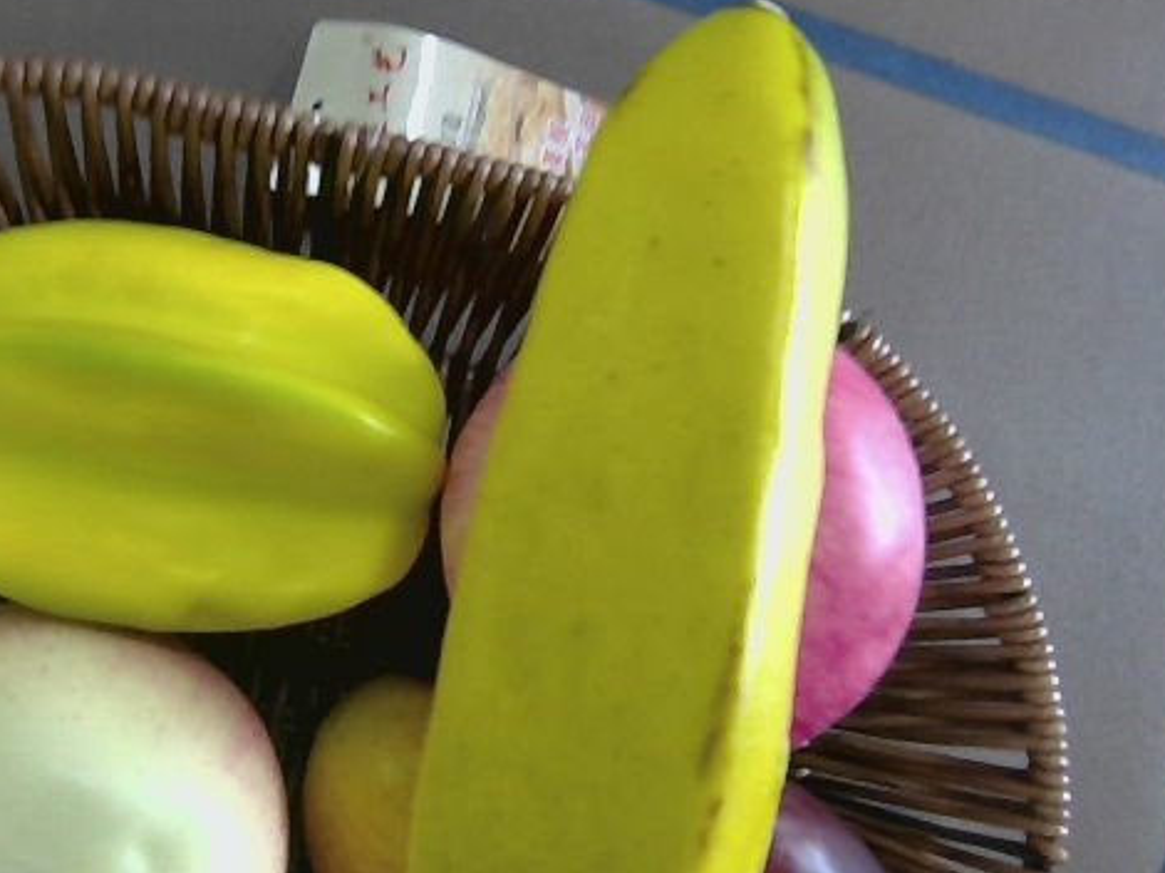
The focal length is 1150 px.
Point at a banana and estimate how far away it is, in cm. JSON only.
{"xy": [615, 670], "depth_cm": 11.7}
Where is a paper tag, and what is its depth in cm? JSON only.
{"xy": [390, 78], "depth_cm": 25.3}
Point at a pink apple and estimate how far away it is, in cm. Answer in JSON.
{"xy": [38, 807], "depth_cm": 16.6}
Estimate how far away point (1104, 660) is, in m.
0.274
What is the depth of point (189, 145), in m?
0.212
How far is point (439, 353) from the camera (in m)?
0.244
